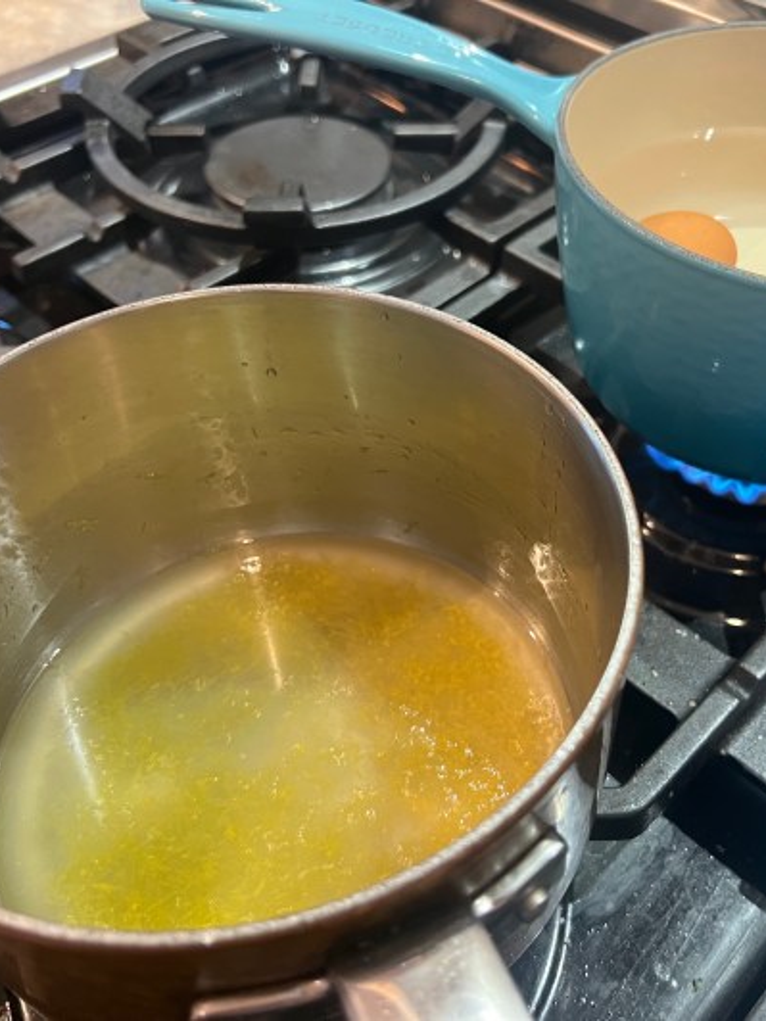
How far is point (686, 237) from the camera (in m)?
0.503
